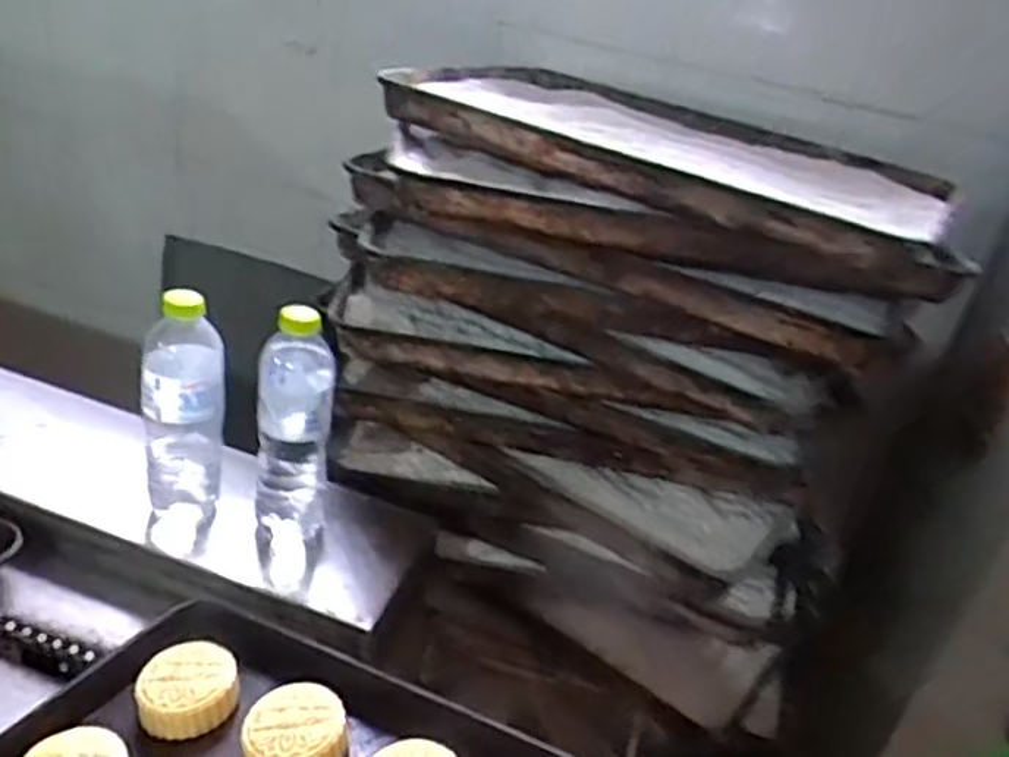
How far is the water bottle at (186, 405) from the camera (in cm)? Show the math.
Edge pixels: (181, 287), (181, 557)
True size ≈ 24.2 cm
Size in pixels = 557 - 287 = 270 px
Focal length ≈ 870 px
Depth = focal length · true size / size in pixels = 870 · 24.2 / 270 = 78.0 cm
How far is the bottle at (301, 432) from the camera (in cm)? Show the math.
Edge pixels: (297, 303), (293, 595)
True size ≈ 26.4 cm
Size in pixels = √((297 - 293)² + (595 - 303)²) = 292 px
Depth = focal length · true size / size in pixels = 870 · 26.4 / 292 = 78.7 cm
